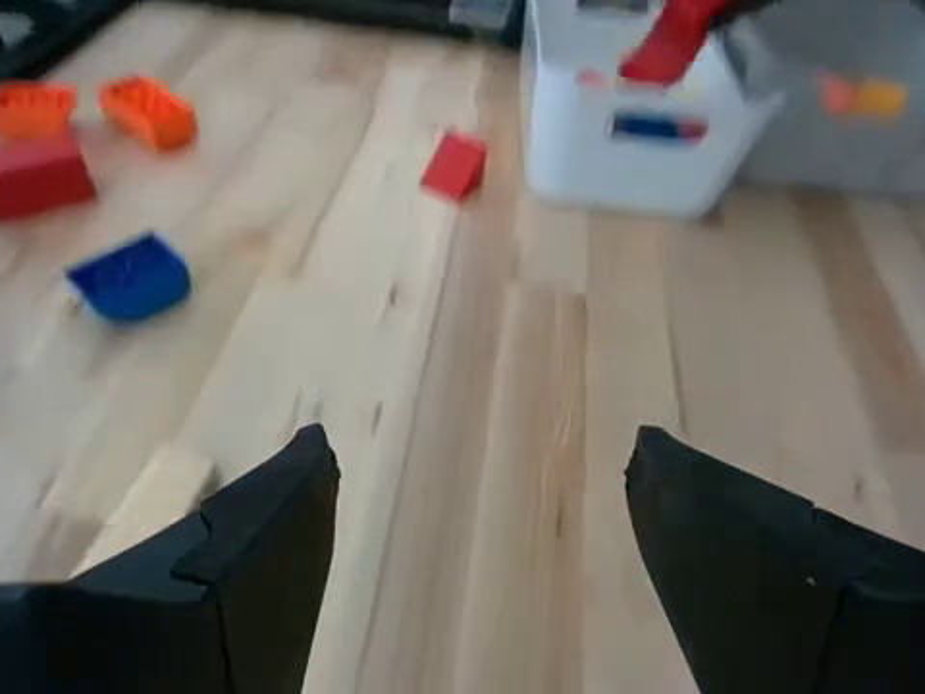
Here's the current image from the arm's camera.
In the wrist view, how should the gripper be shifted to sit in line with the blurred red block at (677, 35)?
12.7 centimetres to the right, then 10.3 centimetres up
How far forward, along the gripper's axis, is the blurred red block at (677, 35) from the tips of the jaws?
approximately 27.7 centimetres
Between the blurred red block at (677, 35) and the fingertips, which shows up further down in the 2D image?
the fingertips
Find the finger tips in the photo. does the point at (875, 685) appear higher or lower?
lower
